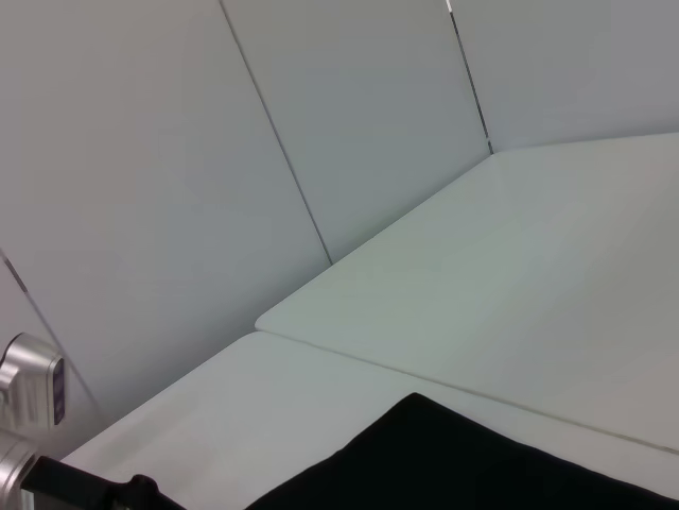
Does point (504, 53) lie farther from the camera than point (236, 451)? yes
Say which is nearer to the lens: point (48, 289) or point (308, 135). point (48, 289)
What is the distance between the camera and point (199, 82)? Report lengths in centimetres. 84.5cm
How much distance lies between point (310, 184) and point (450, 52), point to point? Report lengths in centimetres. 32.7cm
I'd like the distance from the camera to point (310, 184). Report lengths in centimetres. 95.7cm
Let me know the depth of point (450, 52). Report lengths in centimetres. 104.7cm
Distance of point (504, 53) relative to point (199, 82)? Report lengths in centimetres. 47.2cm
